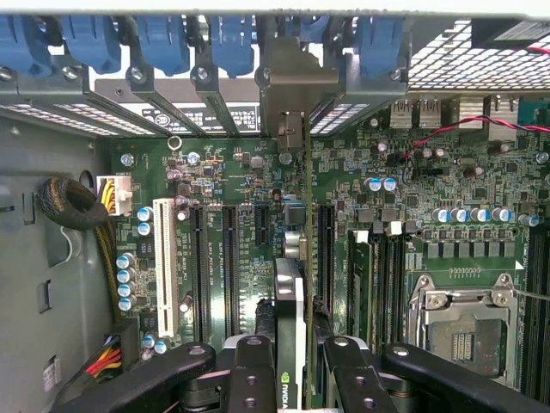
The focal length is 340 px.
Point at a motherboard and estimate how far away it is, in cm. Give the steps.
Location: (423, 231)
Edge pixels: (117, 234), (539, 261)
Size in the image = sqrt((539 - 117)^2 + (261 - 234)^2) = 423 px
Actual size ≈ 28.0 cm
Distance from the camera = focal length * actual size / size in the image = 340 * 28.0 / 423 = 22.5 cm
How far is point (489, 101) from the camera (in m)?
0.189
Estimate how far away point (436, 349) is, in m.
0.228
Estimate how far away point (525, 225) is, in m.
0.225
